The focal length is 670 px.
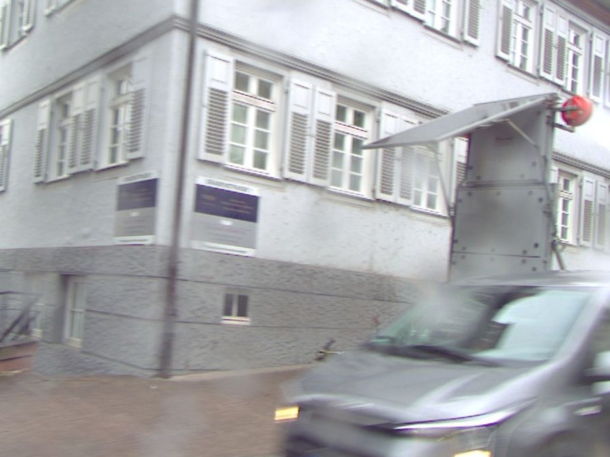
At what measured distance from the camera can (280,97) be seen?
31.3 ft

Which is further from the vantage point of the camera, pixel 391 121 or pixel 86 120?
pixel 391 121

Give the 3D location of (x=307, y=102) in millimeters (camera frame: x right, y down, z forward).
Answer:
(-8, -1732, 9887)

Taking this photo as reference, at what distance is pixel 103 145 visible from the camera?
955 cm

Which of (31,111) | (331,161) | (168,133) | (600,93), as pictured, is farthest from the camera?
(600,93)

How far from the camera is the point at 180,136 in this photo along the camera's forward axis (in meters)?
8.23

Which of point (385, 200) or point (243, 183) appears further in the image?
point (385, 200)

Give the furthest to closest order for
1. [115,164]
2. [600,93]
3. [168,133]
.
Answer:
[600,93]
[115,164]
[168,133]

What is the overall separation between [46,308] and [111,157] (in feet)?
8.45

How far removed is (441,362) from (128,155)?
5.65 meters

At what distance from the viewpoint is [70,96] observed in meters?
10.1

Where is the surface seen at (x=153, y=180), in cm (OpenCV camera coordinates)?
(-186, -57, 814)

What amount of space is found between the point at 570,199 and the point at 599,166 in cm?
133

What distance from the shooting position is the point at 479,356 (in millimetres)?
3942

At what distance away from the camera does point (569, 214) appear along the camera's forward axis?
602 inches

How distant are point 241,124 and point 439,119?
421cm

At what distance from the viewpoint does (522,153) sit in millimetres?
8855

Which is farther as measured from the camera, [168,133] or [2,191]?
[2,191]

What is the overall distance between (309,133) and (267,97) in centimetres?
80

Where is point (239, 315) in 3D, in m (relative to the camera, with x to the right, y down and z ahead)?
(-0.90, 1.13, 9.14)

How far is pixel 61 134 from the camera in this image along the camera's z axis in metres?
10.7

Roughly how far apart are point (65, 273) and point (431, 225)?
6104mm

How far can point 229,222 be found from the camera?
891 cm
